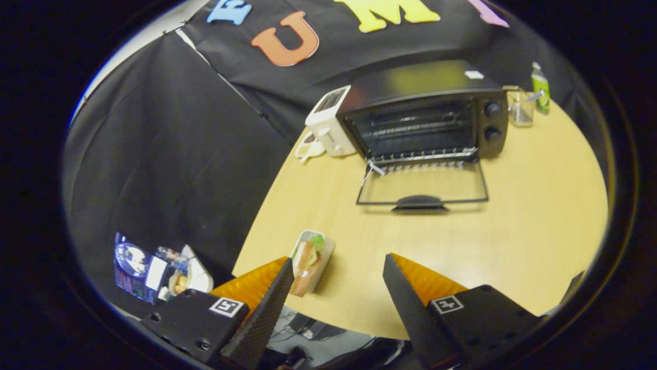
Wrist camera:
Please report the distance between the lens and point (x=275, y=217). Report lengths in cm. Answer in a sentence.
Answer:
The distance from the camera to point (x=275, y=217) is 54.5 cm.
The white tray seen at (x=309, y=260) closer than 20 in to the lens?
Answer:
Yes
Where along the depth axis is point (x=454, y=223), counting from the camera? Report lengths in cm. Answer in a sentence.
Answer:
Looking through the camera, point (x=454, y=223) is about 28.0 cm away.
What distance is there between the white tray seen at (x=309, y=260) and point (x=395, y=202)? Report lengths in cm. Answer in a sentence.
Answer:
The white tray seen at (x=309, y=260) and point (x=395, y=202) sit about 20.2 cm from each other.
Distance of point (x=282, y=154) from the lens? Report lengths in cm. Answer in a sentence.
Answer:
Measured from the camera, point (x=282, y=154) is 110.9 cm away.
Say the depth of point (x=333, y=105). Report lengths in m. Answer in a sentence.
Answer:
From the viewpoint of this photo, point (x=333, y=105) is 0.470 m away.
